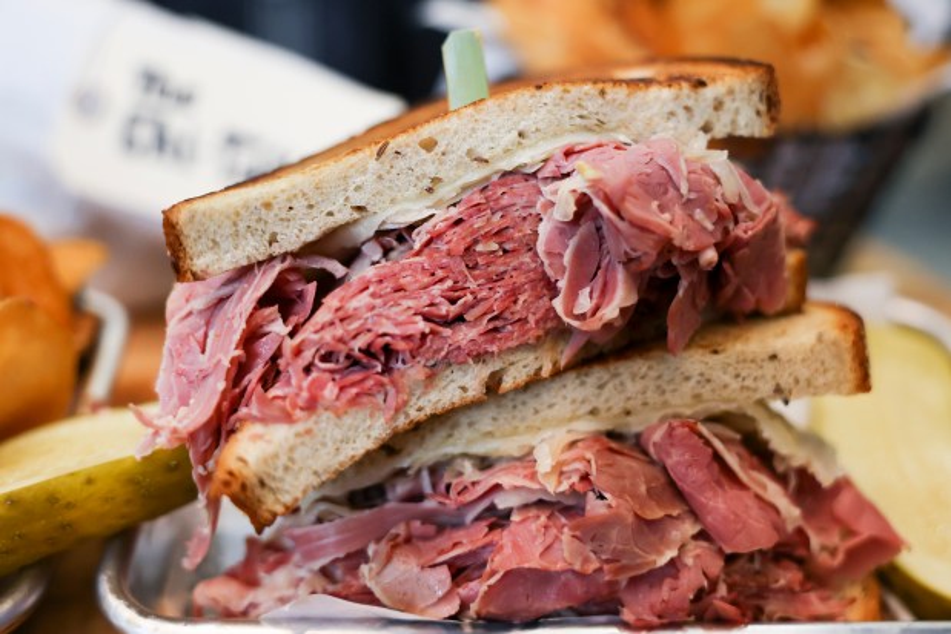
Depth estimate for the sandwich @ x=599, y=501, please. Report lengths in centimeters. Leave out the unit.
23.8
